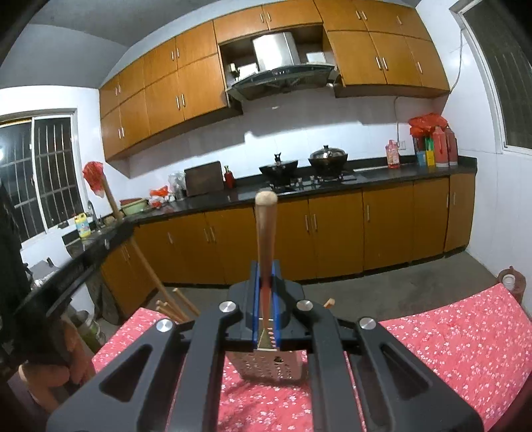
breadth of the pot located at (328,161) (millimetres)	271
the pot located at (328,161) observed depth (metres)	1.43
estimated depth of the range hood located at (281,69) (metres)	1.19
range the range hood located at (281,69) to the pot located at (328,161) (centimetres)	77
